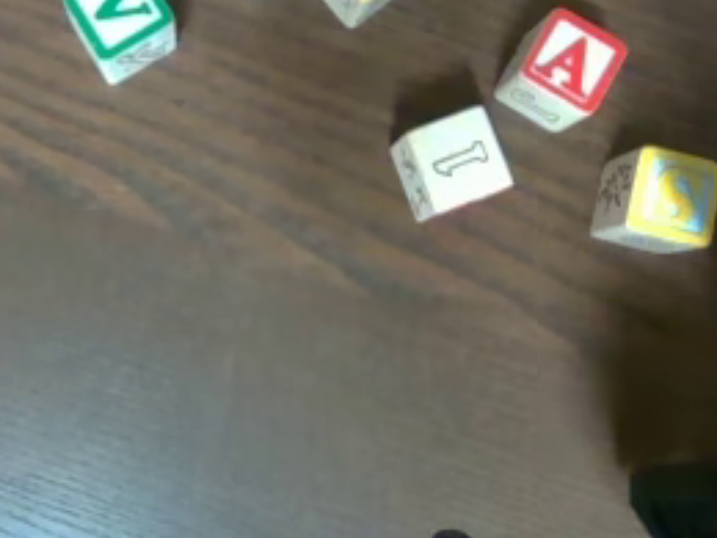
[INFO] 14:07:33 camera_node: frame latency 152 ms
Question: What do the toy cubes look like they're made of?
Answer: They look like they're made of wood.

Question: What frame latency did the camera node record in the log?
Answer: 152 ms

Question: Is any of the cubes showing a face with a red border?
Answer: Yes, one cube has a red-bordered face.

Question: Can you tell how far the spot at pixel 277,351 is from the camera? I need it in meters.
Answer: 0.335

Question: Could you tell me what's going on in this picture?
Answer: Several small toy cubes marked with letters and other figures are scattered across the upper part of a dark brown, wood-grained surface. Some have colored faces in green, red or yellow, while the lower part of the surface is mostly empty. Dark objects peek in at the bottom and lower right edges.

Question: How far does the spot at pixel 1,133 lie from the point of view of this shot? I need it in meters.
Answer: 0.322

